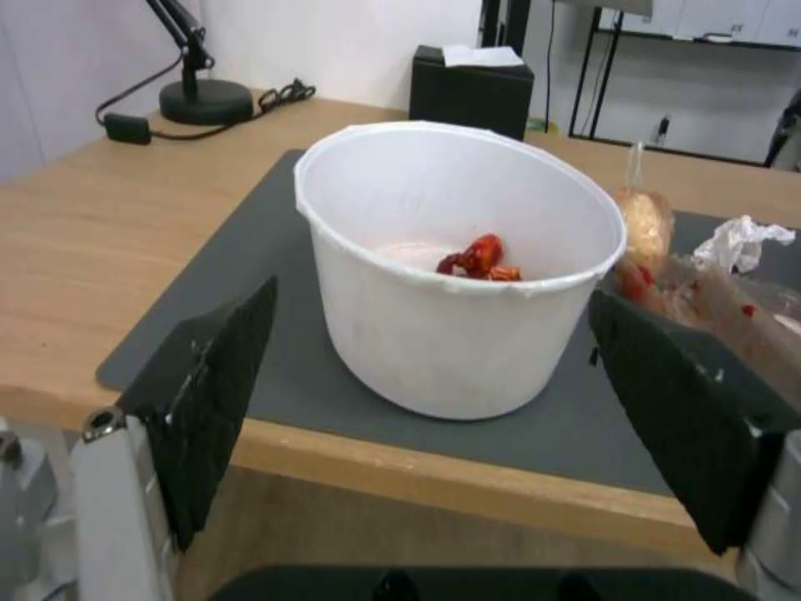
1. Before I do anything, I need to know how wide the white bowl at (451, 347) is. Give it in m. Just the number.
0.200
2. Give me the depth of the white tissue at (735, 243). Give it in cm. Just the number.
44.3
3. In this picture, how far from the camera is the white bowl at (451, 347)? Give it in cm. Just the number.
24.1
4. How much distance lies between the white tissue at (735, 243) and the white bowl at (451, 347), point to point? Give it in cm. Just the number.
39.8
